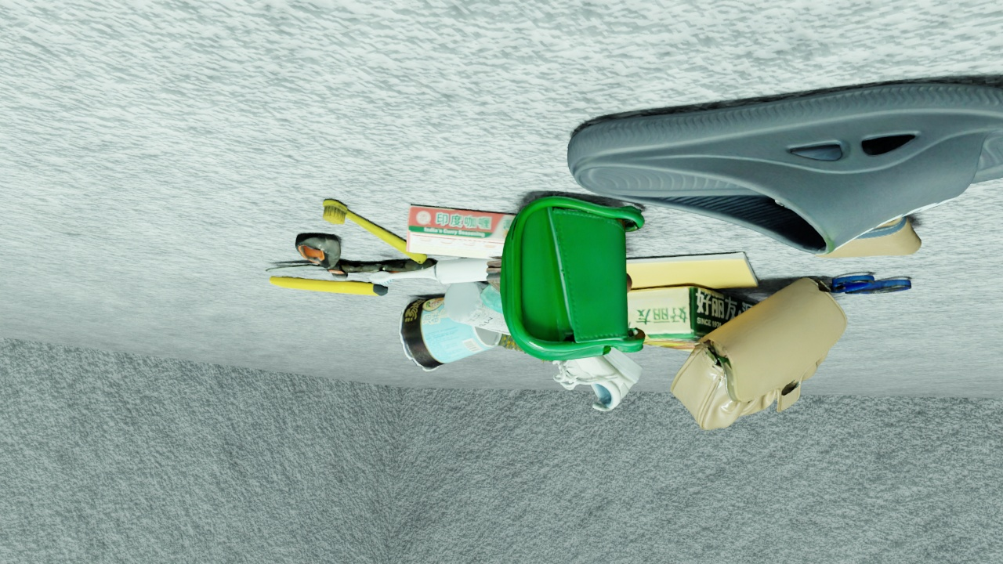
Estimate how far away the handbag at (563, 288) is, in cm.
59.5
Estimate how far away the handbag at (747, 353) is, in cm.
82.5
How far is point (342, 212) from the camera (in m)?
0.702
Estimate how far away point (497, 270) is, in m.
0.682
